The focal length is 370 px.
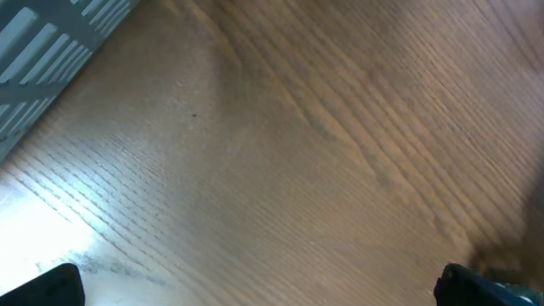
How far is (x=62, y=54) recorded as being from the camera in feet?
0.632

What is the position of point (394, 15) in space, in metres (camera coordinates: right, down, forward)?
(0.109, -0.123, 0.332)

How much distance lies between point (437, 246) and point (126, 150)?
12.19 inches

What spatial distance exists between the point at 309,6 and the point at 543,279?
395 mm

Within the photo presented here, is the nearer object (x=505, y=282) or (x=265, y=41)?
(x=265, y=41)

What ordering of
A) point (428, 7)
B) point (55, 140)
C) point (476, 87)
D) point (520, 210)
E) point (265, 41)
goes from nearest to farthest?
point (55, 140) < point (265, 41) < point (428, 7) < point (476, 87) < point (520, 210)

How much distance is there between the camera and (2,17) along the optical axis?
0.353 ft

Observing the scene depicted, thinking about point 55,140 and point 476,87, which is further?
point 476,87

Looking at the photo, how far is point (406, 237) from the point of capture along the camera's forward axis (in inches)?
14.27

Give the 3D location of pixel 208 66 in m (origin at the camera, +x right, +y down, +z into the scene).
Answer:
(-0.051, -0.069, 0.292)

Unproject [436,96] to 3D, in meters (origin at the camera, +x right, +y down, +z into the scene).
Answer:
(0.155, -0.053, 0.353)

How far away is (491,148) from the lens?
37.8cm

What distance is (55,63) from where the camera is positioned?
0.194 meters

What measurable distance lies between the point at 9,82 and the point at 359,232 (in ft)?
0.967

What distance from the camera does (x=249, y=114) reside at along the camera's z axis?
30.6 cm

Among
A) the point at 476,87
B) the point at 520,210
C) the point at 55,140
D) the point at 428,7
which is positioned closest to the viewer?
the point at 55,140

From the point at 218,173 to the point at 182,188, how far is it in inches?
1.25

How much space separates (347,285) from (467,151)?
17.8 cm

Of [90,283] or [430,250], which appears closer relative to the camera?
[90,283]

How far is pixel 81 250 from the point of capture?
0.281 meters

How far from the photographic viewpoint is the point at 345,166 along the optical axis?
0.336 meters

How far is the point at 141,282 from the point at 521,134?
1.304 feet

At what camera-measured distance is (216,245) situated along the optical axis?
311 millimetres
